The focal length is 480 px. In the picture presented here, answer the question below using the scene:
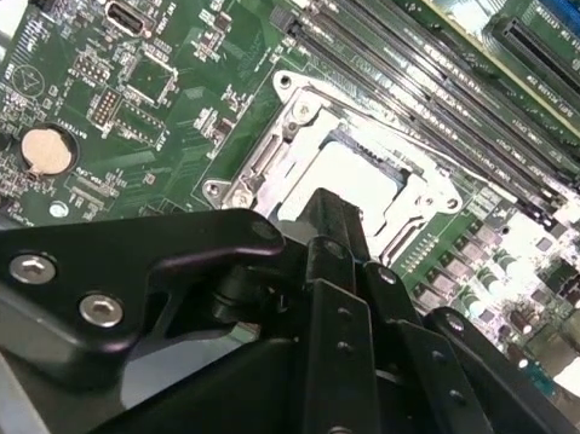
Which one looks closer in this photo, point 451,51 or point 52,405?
point 52,405

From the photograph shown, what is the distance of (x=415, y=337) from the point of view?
0.096 metres

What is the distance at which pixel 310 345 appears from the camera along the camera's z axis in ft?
0.262

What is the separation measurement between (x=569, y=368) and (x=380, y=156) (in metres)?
0.141

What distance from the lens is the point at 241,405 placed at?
7.0 centimetres

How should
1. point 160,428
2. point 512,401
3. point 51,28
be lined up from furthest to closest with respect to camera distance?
point 51,28, point 512,401, point 160,428

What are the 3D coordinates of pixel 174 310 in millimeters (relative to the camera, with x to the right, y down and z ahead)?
(-24, 19, 99)

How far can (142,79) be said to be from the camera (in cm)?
20.0

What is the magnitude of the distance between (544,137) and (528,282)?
7.6 centimetres

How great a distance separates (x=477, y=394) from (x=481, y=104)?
0.143 metres

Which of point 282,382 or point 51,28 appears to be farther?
point 51,28

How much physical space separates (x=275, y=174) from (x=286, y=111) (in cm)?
2.7

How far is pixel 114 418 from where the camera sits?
6.2 cm

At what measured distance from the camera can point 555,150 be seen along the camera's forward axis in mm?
214

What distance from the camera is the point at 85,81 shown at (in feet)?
0.655

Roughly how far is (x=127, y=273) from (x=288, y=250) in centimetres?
4.8

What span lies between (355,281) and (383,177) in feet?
0.317

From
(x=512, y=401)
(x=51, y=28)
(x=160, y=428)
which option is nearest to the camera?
(x=160, y=428)

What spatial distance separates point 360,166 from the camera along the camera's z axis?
20.8 centimetres

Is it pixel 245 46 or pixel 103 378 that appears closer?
pixel 103 378

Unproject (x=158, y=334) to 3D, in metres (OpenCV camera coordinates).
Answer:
(-0.027, 0.024, 0.096)

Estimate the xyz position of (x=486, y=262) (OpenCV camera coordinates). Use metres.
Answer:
(0.099, 0.023, 0.238)

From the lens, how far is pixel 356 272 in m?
0.126
